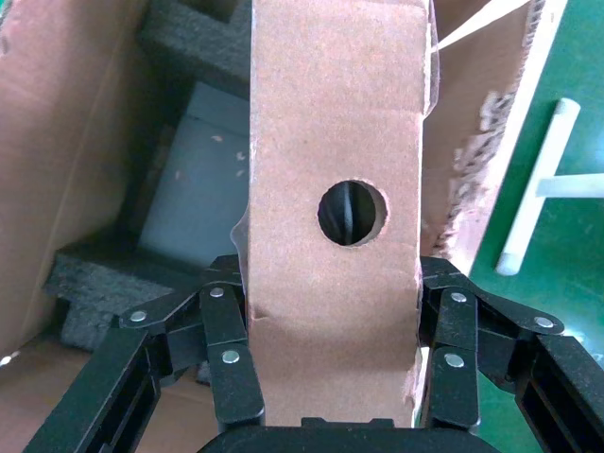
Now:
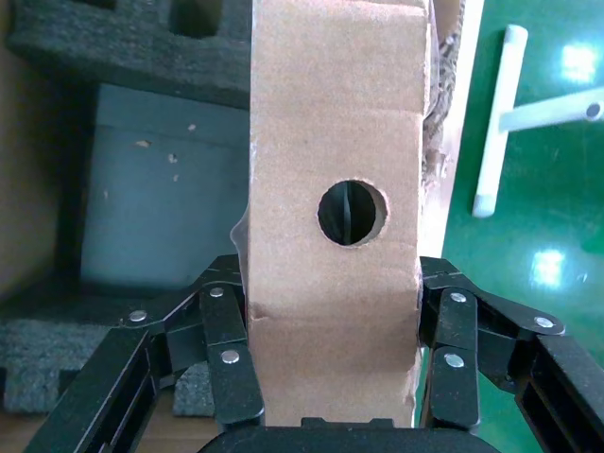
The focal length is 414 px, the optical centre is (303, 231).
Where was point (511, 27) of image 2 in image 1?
[564, 100]
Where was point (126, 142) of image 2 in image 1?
[205, 134]
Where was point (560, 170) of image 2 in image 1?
[591, 245]
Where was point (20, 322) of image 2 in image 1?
[92, 265]
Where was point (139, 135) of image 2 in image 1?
[216, 131]
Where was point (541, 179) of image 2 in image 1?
[570, 249]
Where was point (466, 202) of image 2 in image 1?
[491, 258]
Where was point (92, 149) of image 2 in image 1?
[175, 135]
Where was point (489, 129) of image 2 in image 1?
[526, 191]
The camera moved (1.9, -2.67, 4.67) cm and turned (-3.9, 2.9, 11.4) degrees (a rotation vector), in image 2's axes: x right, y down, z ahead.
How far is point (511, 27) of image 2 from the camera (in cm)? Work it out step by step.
Match in image 1: (564, 100)
Lens distortion: small
Without the rotation = (564, 100) rotated by (3.9, -2.9, -11.4) degrees = (509, 25)
Shift in x = 509 − 511 = -2 px, too small to triangulate
Depth by eye ≈ 112.8 cm
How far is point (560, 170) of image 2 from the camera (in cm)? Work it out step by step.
Match in image 1: (591, 245)
Lens distortion: small
Without the rotation = (591, 245) rotated by (3.9, -2.9, -11.4) degrees = (557, 163)
Shift in y = 163 − 170 = -7 px, too small to triangulate
Depth by eye ≈ 126.3 cm
